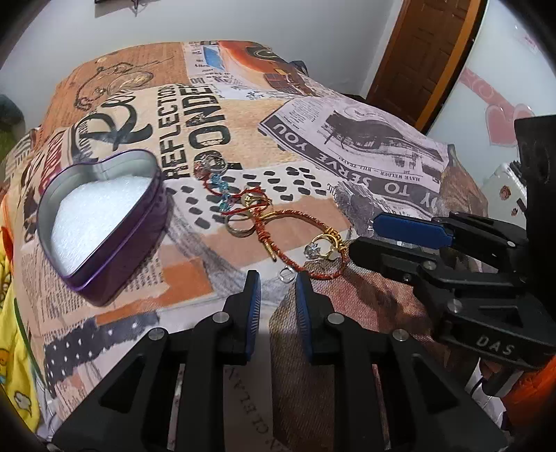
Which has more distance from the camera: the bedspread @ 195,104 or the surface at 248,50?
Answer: surface at 248,50
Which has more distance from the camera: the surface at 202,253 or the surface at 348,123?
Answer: surface at 348,123
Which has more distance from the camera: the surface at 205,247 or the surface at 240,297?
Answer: surface at 205,247
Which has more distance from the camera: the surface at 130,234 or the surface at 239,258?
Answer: surface at 239,258
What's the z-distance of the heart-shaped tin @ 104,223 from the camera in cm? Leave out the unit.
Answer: 9.5
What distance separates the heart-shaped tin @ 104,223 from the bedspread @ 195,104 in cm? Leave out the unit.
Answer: 17.1
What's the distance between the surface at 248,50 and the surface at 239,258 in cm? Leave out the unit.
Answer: 72.1
